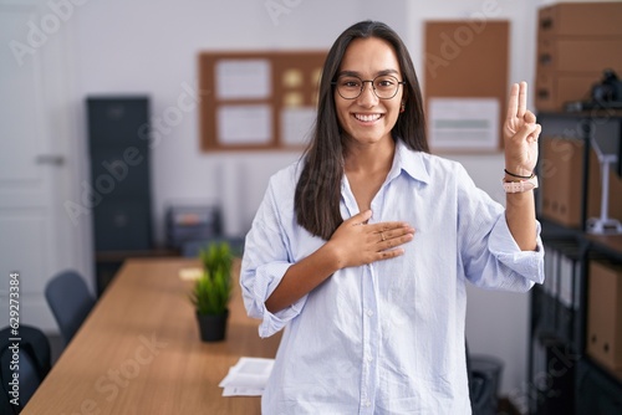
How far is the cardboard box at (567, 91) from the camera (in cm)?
315.8
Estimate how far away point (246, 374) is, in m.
2.107
